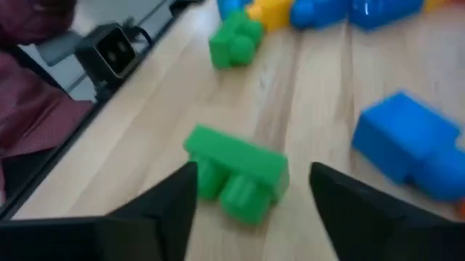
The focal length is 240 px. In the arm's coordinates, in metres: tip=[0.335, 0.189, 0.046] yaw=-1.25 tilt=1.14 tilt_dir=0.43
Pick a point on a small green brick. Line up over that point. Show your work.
Small green brick: pixel (236, 170)
Going straight down, the gripper lands at: (265, 201)
Gap right in the image ≈ -0.013 m
Gap up in the image ≈ 0.015 m
Image right, in the arm's axes = (cos(yaw), sin(yaw)) = (cos(-1.25), sin(-1.25)) = (0.315, -0.949)
Image up, in the arm's axes = (-sin(yaw), cos(yaw)) = (0.949, 0.315)
Move = gap right × image right + gap up × image up = -0.013 × (0.315, -0.949) + 0.015 × (0.949, 0.315) = (0.010, 0.017) m
Target = tip + move = (0.335, 0.189) + (0.010, 0.017) = (0.345, 0.206) m
Distance to move = √(0.010² + 0.017²) = 0.01972 m
Already lined up (within 0.02 m)? 0.01972 < 0.02, so yes
